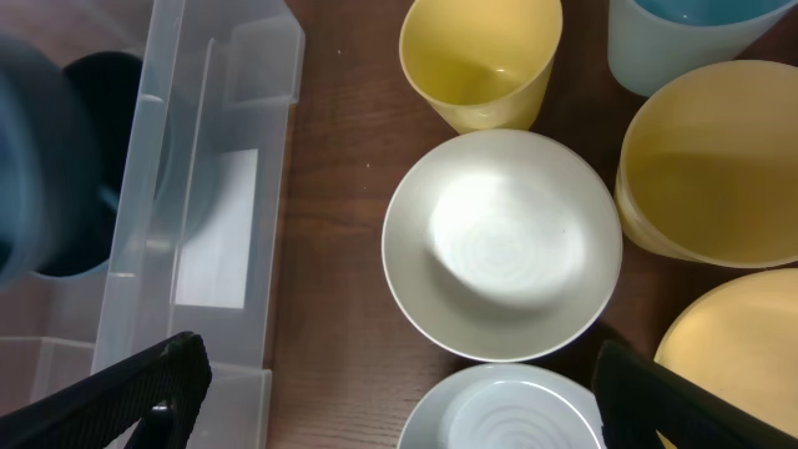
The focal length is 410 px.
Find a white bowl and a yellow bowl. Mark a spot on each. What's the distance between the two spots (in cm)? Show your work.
White bowl: pixel (503, 228), depth ≈ 24.7 cm
Yellow bowl: pixel (730, 342), depth ≈ 20.0 cm
Offset in the image plane ≈ 11.6 cm
Depth offset = 24.7 - 20.0 = 4.7 cm
Distance = sqrt(offset in the image plane^2 + depth offset^2) = sqrt(11.6^2 + 4.7^2) = 12.5 cm
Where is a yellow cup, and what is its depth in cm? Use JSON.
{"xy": [478, 44], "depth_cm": 24.2}
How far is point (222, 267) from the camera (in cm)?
31.3
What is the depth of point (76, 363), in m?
0.349
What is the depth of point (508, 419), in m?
0.228
